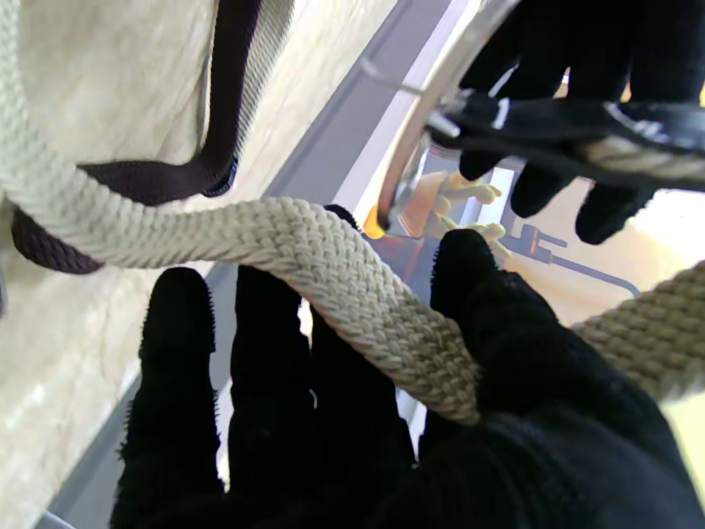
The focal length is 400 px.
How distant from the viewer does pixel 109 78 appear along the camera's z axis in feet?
0.699

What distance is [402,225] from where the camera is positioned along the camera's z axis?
47.5cm

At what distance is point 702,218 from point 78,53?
2.261ft

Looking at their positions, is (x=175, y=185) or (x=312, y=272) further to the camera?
(x=175, y=185)

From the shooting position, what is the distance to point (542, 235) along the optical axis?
0.486m

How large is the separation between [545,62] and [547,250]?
1.149ft

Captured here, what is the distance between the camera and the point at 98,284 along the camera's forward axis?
276mm

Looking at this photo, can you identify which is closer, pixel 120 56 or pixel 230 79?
pixel 120 56

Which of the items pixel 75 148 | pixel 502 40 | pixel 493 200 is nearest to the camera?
pixel 502 40

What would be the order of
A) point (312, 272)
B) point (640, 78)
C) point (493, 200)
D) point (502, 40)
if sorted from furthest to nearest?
point (493, 200) > point (502, 40) > point (640, 78) > point (312, 272)

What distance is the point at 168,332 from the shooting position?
0.321ft

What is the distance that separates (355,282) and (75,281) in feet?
0.788

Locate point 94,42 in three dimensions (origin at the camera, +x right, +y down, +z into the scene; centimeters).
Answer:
(-12.8, -11.0, 19.6)

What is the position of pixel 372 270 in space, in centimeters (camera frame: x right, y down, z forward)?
(0.5, 0.1, 9.5)

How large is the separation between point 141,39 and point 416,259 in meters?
0.322

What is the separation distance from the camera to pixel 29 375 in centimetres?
24.7

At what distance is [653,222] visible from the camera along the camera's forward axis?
1.711 ft

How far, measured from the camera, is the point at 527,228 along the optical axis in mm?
488

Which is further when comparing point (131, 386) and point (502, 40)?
point (131, 386)

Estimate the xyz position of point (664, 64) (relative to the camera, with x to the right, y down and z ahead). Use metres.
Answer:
(0.110, -0.071, 0.141)

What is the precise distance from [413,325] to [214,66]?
278mm

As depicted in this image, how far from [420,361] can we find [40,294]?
0.241 m

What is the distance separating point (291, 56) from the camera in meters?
0.426
